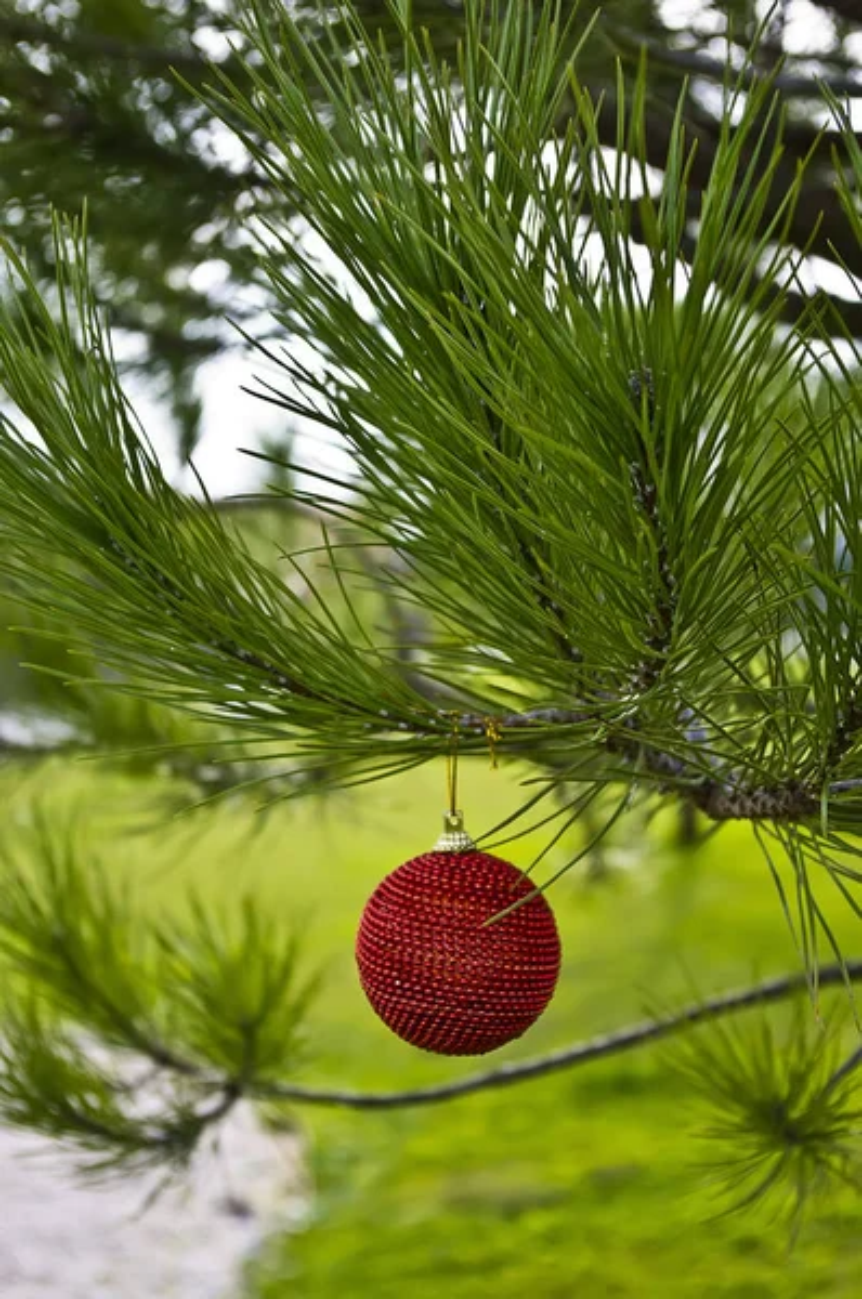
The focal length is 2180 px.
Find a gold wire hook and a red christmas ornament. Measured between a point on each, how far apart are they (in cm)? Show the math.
Gold wire hook: at (451, 769), depth ≈ 75.5 cm
Red christmas ornament: at (458, 949), depth ≈ 72.4 cm
Offset in the image plane ≈ 5.8 cm
Depth offset = 75.5 - 72.4 = 3.1 cm
Straight-line distance = √(offset in the image plane² + depth offset²) = √(5.8² + 3.1²) = 6.6 cm
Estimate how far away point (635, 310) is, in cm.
55.5
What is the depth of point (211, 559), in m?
0.68
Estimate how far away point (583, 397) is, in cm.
54.9
